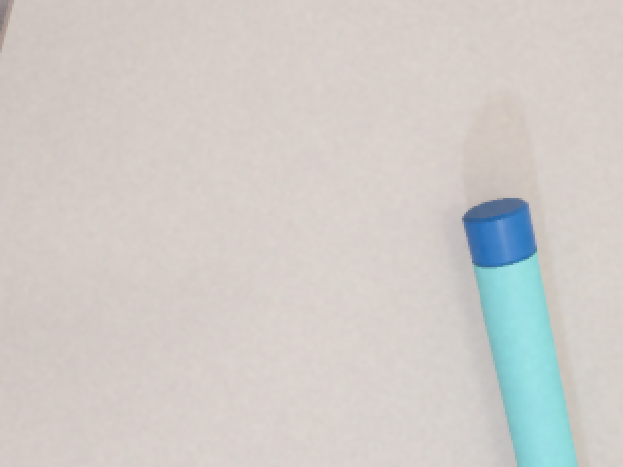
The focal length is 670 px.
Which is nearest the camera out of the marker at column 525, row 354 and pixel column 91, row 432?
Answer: The marker at column 525, row 354.
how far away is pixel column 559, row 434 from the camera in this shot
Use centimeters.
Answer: Approximately 19.2 cm.
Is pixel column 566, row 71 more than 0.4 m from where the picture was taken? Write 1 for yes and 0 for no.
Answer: 0
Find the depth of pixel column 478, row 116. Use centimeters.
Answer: Approximately 18.7 cm.
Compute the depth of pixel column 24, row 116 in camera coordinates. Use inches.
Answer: Approximately 7.5 in.
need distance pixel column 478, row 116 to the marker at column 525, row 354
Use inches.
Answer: Approximately 2.7 in.
